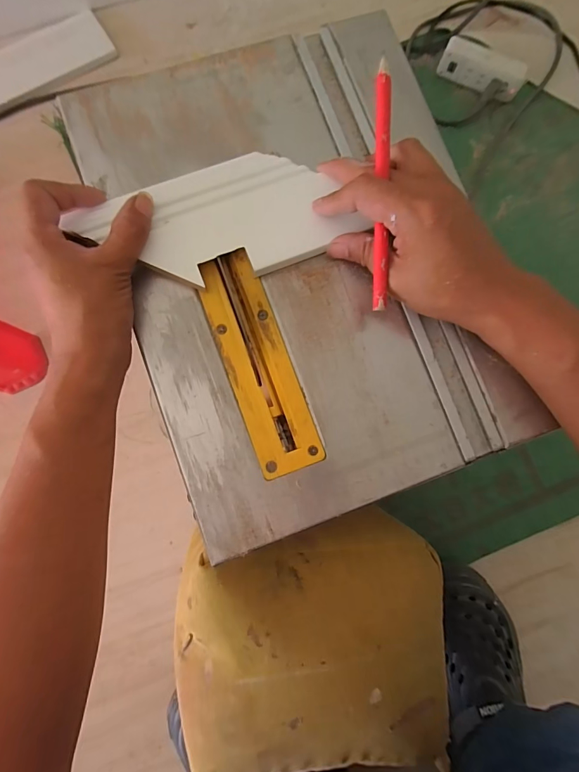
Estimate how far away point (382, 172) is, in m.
0.269
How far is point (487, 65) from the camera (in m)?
0.612
